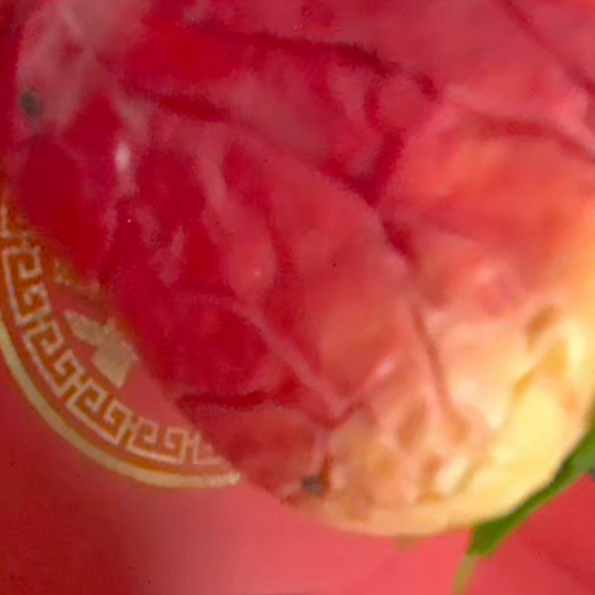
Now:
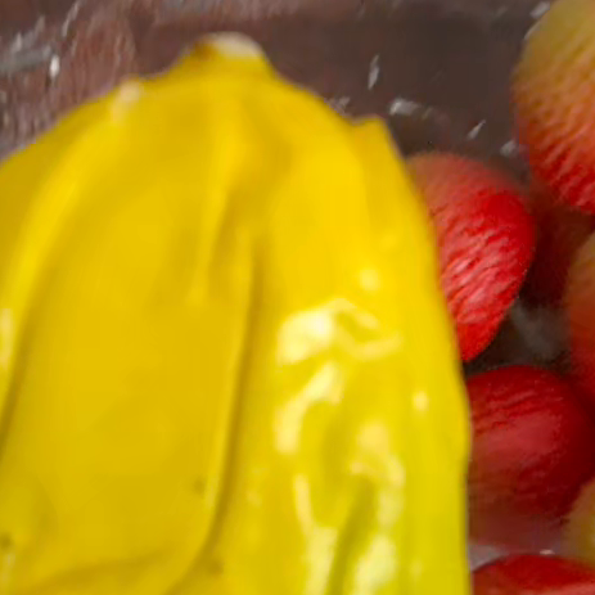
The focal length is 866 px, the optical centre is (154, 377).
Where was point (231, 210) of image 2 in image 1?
moved
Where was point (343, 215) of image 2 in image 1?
moved
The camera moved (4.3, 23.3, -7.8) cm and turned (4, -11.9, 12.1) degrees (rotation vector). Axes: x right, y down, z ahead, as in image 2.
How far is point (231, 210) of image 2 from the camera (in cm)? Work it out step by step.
In image 1: it moved, so can't triangulate
Depth ≈ 6.0 cm
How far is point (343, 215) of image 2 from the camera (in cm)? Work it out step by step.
In image 1: it moved, so can't triangulate
Depth ≈ 6.0 cm
